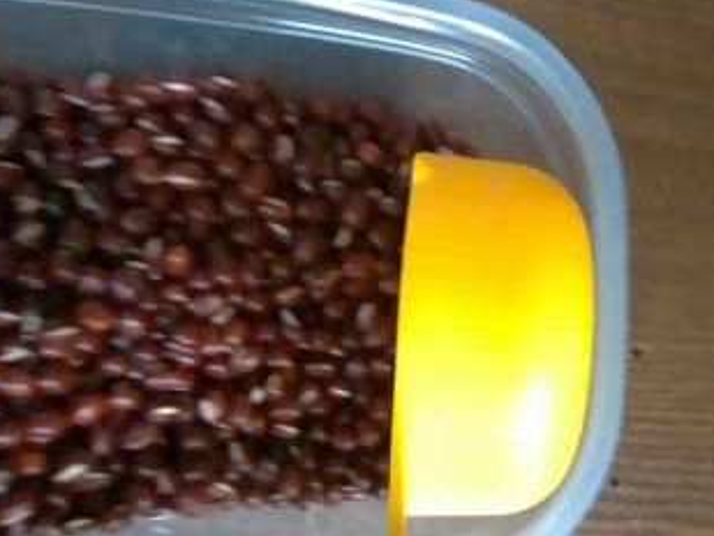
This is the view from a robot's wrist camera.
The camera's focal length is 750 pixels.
<question>Camera-wise, the surface at (396, 239) or the surface at (548, 77), which is closer?</question>
<answer>The surface at (548, 77)</answer>
<question>how far away is the surface at (680, 21) from the surface at (495, 206)
Answer in centimeters. No need to be exact. Spell it out.</question>
<answer>Nineteen centimetres</answer>
<question>Depth comparison between the surface at (643, 296) and the surface at (495, 206): which is farther?</question>
<answer>The surface at (643, 296)</answer>
<question>What distance is the surface at (680, 21) from the camera at, in centimeters? No need to be exact. Spell it out.</question>
<answer>Twenty-six centimetres</answer>
<question>Say the depth of the surface at (435, 271). Answer in centimeters. No need to be exact. Spell it out.</question>
<answer>Ten centimetres</answer>
<question>Checking: how far is the surface at (396, 239) from the surface at (643, 296), in centimeters? No need to be exact. Spell it out.</question>
<answer>Eleven centimetres</answer>
<question>i need the depth for the surface at (1, 523)
Answer in centimeters. No need to be exact. Spell it out.</question>
<answer>Fourteen centimetres</answer>
